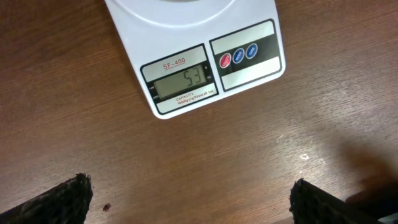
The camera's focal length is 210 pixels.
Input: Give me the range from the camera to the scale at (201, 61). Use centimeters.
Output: About 21.8 cm.
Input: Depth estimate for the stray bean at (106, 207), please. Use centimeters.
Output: Looks like 26.5 cm.
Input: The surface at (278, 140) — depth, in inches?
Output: 10.6 in or so.
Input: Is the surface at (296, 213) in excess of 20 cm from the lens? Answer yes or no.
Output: no
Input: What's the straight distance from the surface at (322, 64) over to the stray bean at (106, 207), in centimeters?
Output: Best guess: 31.8 cm.
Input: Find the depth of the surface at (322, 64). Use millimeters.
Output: Its depth is about 255 mm.
